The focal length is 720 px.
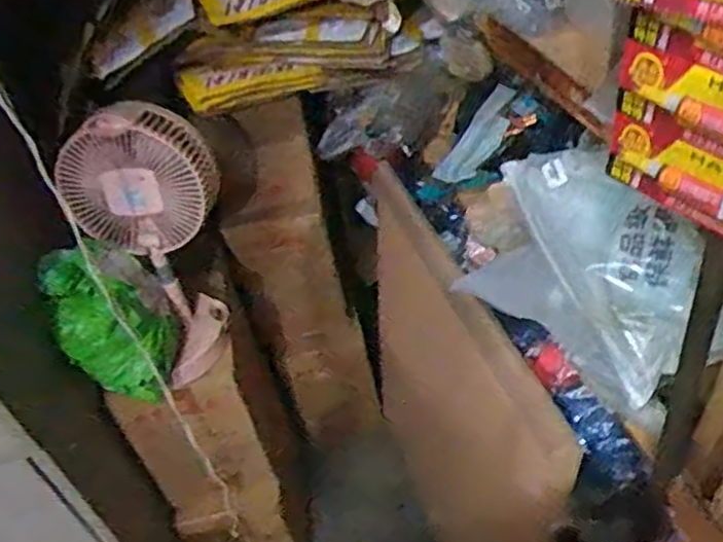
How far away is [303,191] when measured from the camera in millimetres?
1413

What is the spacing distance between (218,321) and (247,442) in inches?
8.57

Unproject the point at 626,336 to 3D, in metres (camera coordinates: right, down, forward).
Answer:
(0.229, 0.057, 0.598)

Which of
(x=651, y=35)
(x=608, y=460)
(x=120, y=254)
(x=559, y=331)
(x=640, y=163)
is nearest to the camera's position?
(x=651, y=35)

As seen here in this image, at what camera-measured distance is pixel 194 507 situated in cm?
124.9

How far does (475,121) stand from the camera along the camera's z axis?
1008 mm

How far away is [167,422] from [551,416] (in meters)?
0.66

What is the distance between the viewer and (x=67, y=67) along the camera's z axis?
1.11m

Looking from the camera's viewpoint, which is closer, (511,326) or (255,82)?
(511,326)

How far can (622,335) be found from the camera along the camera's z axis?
24.21 inches

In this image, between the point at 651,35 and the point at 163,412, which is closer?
the point at 651,35

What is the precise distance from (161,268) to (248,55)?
0.35 meters

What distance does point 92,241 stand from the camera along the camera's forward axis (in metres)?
1.03

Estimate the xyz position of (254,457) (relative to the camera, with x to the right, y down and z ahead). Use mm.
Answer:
(-177, 315, 1231)

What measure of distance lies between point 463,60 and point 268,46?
290 mm

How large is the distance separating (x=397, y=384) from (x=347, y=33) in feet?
2.66

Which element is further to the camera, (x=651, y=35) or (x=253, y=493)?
(x=253, y=493)

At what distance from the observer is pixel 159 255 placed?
1080 millimetres

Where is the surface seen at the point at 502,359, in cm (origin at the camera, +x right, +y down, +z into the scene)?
(19.0, 11.9, 94.9)

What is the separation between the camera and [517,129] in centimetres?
100.7

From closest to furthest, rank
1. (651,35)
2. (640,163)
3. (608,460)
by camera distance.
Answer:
(651,35) → (640,163) → (608,460)

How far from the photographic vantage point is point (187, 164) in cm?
96.5

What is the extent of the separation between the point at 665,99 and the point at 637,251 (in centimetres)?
24.8
